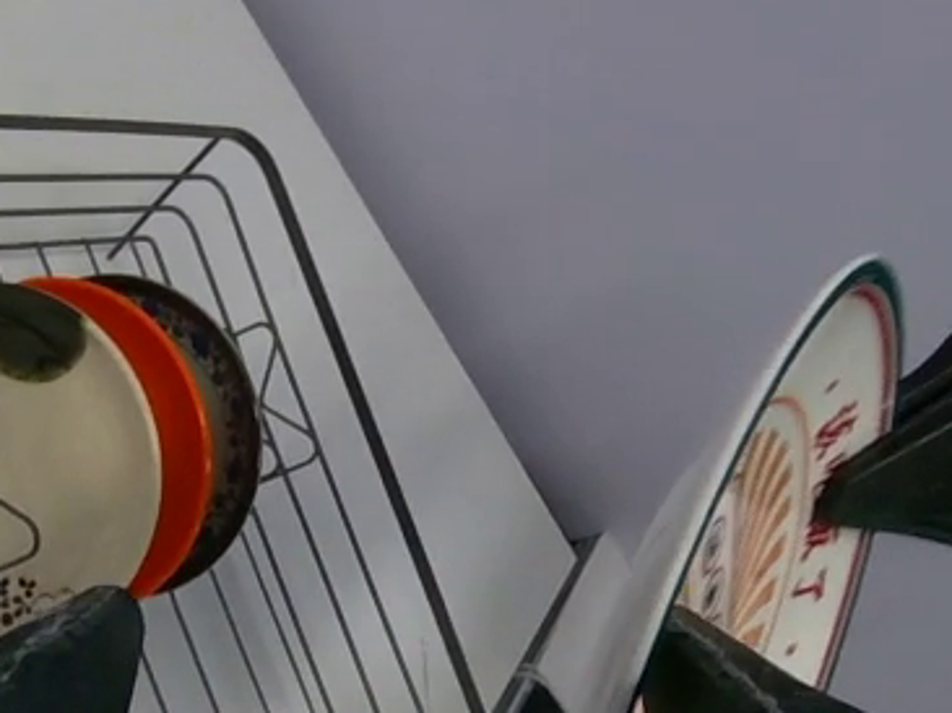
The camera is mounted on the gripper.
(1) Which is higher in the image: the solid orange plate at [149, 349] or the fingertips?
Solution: the solid orange plate at [149, 349]
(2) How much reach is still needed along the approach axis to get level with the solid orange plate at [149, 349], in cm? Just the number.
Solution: 22.7
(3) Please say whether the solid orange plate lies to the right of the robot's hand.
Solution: no
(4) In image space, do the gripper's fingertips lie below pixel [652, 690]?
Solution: no
